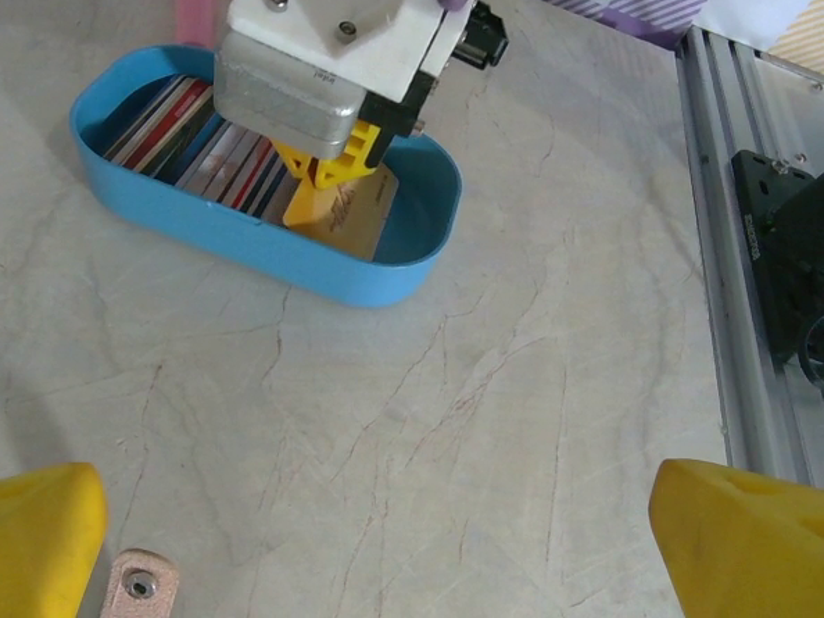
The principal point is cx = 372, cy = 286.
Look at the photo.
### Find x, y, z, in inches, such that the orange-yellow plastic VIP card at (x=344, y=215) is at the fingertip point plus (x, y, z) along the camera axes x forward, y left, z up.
7.3, 0.6, 2.8

